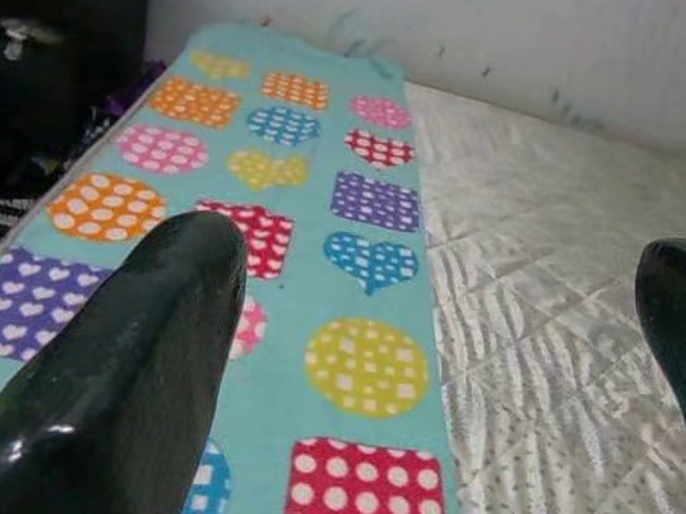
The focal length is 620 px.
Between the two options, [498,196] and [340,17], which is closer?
[498,196]

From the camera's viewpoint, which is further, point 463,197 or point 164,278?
point 463,197

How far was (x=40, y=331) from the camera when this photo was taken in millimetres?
583

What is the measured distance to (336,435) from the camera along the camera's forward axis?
560 mm

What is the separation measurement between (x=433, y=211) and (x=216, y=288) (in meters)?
0.856

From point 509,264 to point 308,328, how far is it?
0.335 metres

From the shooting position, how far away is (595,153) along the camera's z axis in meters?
1.303

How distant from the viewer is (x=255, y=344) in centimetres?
62.7

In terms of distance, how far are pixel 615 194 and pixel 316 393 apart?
82.2cm

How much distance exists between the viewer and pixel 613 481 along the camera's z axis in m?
0.585

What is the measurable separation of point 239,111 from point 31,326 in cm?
53.6

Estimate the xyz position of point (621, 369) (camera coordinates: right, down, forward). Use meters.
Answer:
(0.336, 0.136, 0.723)

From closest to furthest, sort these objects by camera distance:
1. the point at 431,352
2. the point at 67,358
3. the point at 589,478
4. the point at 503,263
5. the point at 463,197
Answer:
the point at 67,358 → the point at 589,478 → the point at 431,352 → the point at 503,263 → the point at 463,197

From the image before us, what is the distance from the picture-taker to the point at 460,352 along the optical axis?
68.4 centimetres

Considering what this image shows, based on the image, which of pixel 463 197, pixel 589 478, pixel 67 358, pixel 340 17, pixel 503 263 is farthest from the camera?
pixel 340 17

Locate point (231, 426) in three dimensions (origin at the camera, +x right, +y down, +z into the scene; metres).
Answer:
(-0.092, 0.143, 0.546)

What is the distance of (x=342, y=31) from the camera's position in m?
1.354

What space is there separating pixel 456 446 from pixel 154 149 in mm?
563

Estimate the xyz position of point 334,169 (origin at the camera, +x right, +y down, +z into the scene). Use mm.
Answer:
(-10, -135, 950)

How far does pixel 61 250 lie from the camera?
0.671m

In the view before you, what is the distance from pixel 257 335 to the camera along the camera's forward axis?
0.637 meters

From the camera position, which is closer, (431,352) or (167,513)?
(167,513)

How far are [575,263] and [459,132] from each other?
0.411 meters
